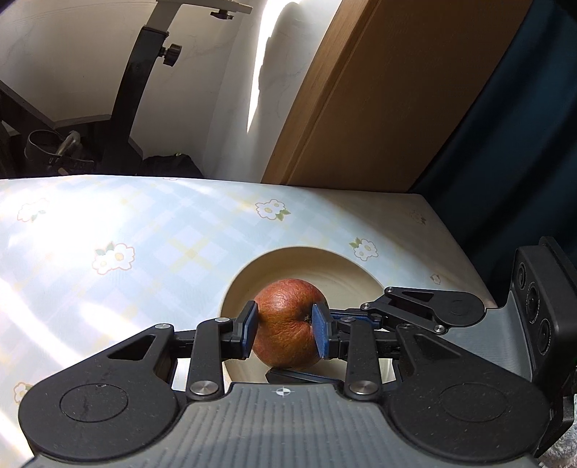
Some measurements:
Q1. Which sits in front relative to the camera, the wooden panel at pixel (361, 107) or pixel (428, 302)? Answer in a sentence.
A1. In the depth comparison of the wooden panel at pixel (361, 107) and pixel (428, 302), the closer one is pixel (428, 302).

Q2. Which is the more distant of the red-brown apple at pixel (285, 325) and the cream plate at pixel (347, 266)? Answer in a sentence.
A2. Comparing the cream plate at pixel (347, 266) and the red-brown apple at pixel (285, 325), the more distant object is the cream plate.

Q3. Estimate the distance from the camera to pixel (293, 46). Round it. Tell me briefly.
A3. The camera's distance to pixel (293, 46) comes out to 39 cm.

